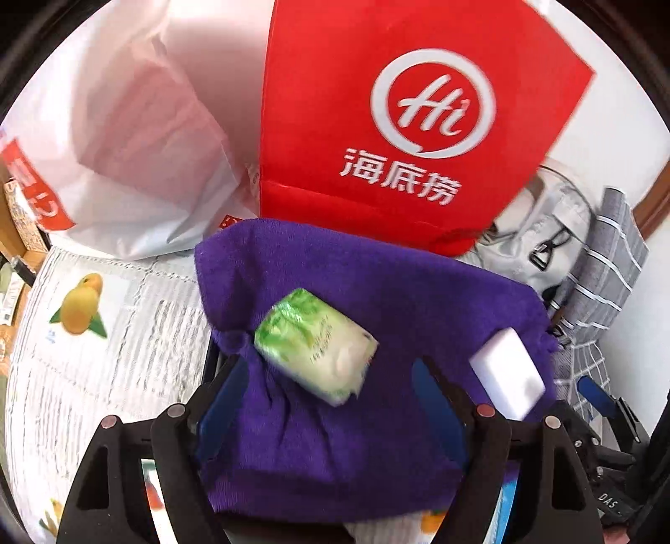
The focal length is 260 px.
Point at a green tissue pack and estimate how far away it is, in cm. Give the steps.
Location: (326, 352)
Edge pixels: (269, 312), (364, 379)
Apparent size = √((364 − 269)² + (379 − 312)²) = 116 px
Actual size ≈ 8.0 cm
Depth = focal length × actual size ÷ apparent size = 260 × 8.0 ÷ 116 = 17.9 cm
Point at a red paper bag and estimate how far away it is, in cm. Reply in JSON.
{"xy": [408, 119], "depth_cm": 13.8}
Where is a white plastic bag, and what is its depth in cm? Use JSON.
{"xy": [147, 153], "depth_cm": 11.1}
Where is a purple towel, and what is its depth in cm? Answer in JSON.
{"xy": [296, 458], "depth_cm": 14.8}
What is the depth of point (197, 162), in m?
0.155
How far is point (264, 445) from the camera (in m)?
0.148
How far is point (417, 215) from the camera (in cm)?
21.3
